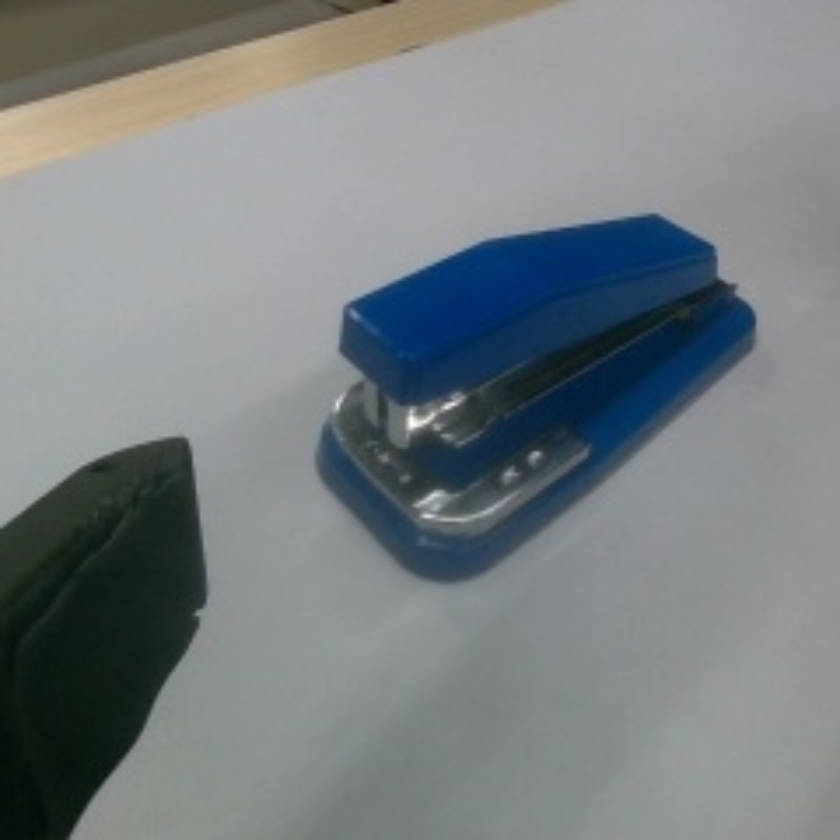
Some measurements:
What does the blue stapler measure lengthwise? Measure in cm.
12 cm
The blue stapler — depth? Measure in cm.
17 cm
